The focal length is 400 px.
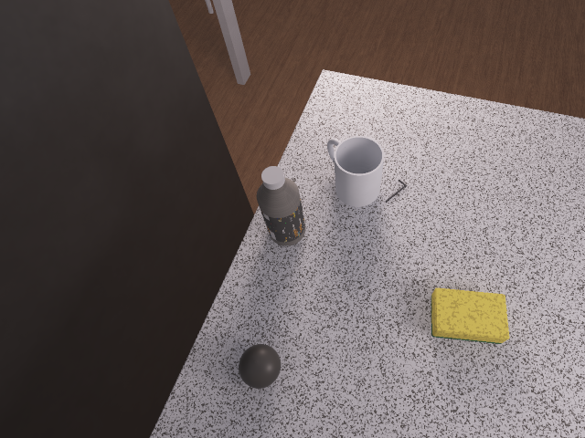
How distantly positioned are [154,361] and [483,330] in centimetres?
98.5

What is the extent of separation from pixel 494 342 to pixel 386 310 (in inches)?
6.09

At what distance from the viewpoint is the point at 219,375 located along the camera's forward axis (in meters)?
0.578

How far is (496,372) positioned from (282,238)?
36.1cm

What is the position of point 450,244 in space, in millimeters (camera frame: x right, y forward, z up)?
(254, 632, -40)

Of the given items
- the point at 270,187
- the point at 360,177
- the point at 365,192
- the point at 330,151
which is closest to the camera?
the point at 270,187

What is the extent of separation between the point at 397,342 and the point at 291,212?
0.241 meters

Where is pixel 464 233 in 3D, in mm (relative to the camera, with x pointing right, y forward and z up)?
(281, 638, -23)

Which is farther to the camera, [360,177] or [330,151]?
[330,151]

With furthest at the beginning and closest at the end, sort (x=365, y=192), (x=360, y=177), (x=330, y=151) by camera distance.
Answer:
(x=330, y=151) → (x=365, y=192) → (x=360, y=177)

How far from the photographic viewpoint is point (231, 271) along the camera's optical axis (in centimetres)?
65.4

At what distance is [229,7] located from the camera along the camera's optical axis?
183.4cm

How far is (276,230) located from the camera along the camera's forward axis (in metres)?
0.620

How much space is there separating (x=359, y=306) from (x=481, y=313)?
0.171m

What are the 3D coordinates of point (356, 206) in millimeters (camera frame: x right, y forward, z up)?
(110, 685, 21)

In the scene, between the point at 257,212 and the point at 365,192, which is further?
the point at 257,212

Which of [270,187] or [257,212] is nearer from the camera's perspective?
[270,187]

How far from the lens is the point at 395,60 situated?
2.133 m

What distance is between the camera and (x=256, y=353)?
533 millimetres

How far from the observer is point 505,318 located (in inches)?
21.03

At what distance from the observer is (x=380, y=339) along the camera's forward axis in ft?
1.881

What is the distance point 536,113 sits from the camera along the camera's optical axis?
0.741 meters

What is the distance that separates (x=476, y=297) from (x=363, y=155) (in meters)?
0.290
